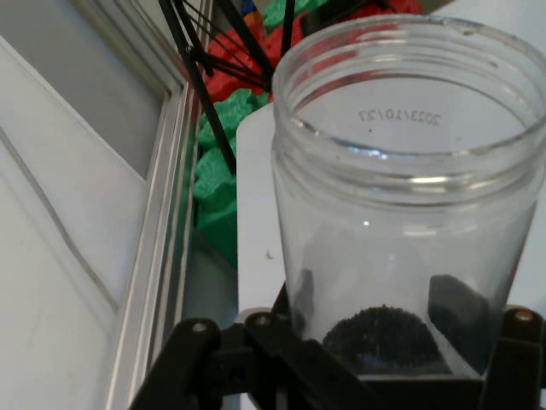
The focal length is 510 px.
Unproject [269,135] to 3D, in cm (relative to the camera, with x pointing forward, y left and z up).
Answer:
(69.3, 0.4, 9.5)

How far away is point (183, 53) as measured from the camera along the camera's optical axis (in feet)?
2.32

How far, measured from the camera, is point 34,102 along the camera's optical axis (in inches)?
27.26

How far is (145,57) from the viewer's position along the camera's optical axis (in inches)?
38.63

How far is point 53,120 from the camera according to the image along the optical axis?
27.96 inches

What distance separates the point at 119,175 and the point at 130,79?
25.2 centimetres

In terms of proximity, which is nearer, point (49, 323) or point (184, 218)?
point (49, 323)

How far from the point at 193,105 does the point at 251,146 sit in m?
0.33

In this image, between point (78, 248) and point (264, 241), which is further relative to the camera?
point (78, 248)

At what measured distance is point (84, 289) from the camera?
0.63 meters

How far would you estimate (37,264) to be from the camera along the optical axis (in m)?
0.58

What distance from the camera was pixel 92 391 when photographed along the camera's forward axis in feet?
1.88

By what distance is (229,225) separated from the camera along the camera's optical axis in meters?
0.81

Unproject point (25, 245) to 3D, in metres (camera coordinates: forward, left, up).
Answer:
(0.581, 0.276, -0.044)

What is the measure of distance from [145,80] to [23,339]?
1.983ft

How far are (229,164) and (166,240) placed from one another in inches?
6.20
